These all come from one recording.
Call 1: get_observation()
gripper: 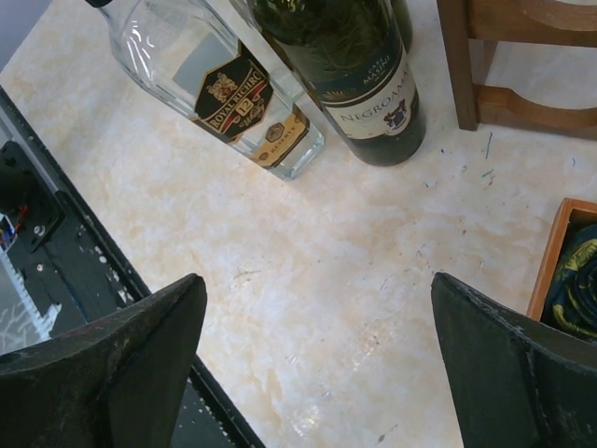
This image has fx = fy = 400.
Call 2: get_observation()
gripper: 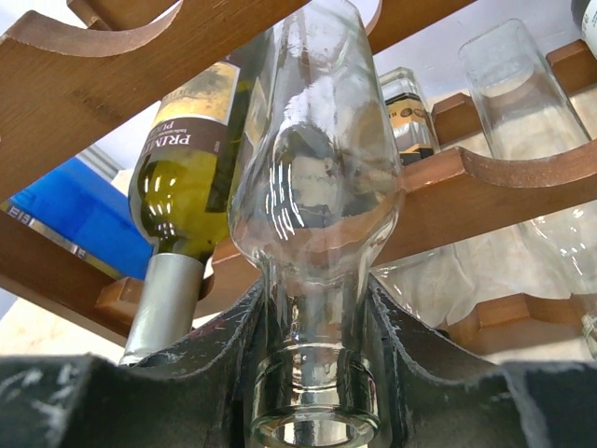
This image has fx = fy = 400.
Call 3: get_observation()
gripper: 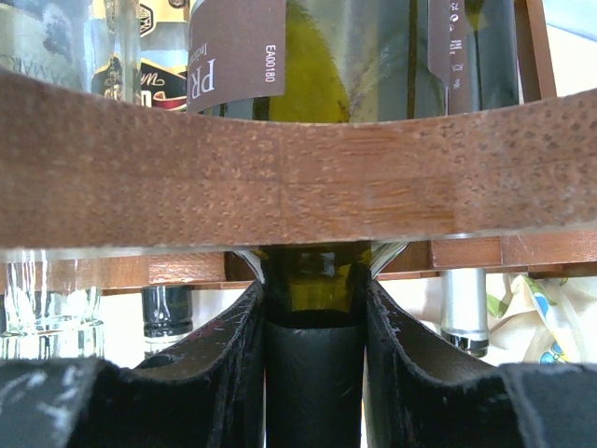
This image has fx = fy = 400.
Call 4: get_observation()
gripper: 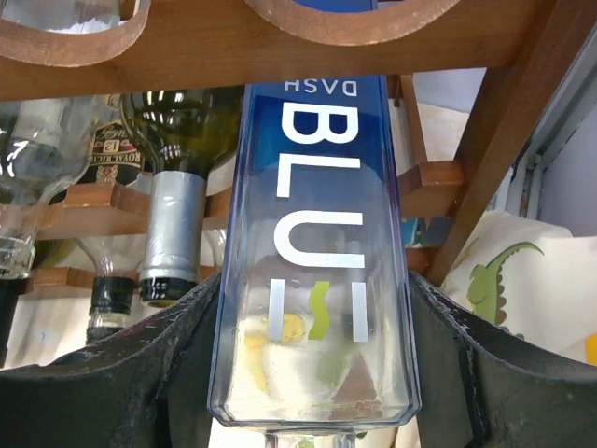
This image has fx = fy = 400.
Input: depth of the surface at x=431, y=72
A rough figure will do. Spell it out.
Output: Four hundred twenty-six millimetres.
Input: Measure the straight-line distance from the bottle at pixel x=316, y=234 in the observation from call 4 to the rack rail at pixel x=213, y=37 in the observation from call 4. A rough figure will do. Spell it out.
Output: Seventy-two millimetres.
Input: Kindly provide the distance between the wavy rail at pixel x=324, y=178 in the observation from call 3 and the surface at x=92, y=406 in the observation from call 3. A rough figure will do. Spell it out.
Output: Thirty-four millimetres.
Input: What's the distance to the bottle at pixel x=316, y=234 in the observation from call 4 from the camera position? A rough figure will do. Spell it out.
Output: One hundred twenty-nine millimetres.
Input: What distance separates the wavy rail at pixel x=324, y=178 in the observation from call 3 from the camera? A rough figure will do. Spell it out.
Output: Fifty-one millimetres.
